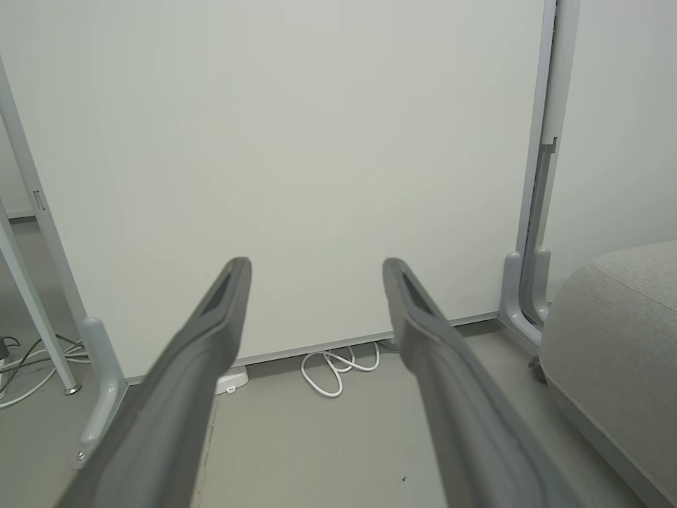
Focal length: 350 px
1. I wonder if point (480, 73) is further away from the camera than point (22, 398).
A. No B. Yes
A
2. I wonder if point (489, 227) is further away from the camera than point (61, 82).
A. No B. Yes
B
3. I wonder if point (386, 379) is further away from the camera than point (6, 319).
A. No B. Yes
A
4. What is the depth value of point (3, 480)?
A. 62.7 cm B. 103.6 cm
A
5. What is the Euclidean distance between point (22, 398) and point (480, 73)?
A. 131.3 cm B. 80.6 cm
A
6. How far would I have to move to get from point (3, 480) to point (489, 227) in a straight line?
A. 114.4 cm B. 251.7 cm
A
